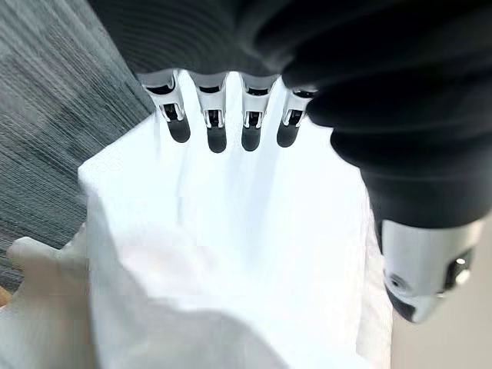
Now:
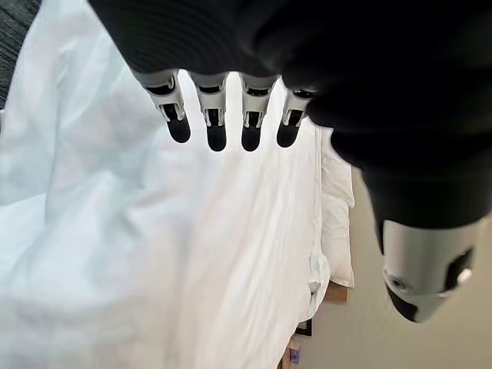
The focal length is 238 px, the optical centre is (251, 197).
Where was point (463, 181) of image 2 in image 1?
on the gripper
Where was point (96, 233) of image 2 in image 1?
[161, 286]
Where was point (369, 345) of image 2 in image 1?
out of view
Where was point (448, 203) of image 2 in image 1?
on the gripper
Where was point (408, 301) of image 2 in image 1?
on the gripper
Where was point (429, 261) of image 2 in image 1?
on the gripper
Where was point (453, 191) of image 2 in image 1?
on the gripper
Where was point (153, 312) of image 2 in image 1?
out of view
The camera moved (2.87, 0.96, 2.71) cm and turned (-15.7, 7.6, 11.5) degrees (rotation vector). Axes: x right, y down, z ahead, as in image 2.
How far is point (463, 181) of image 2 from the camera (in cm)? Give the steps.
In image 1: it moves with the camera, so can't triangulate
Depth by eye: about 6.4 cm
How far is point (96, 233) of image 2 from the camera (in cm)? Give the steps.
In image 1: (161, 286)
Lens distortion: small
Without the rotation = (161, 286) rotated by (15.7, -7.6, -11.5) degrees = (144, 239)
Parallax in x = 144 - 96 = 48 px
Pixels from centre = 144 - 251 = -107 px
Depth = (focal length * move right - pixels from centre * move ahead) / parallax = (238 * 2.87 - (-107) * 2.71) / 48 = (683.06 - (-289.97)) / 48 = 973.03 / 48 = 20.3 cm
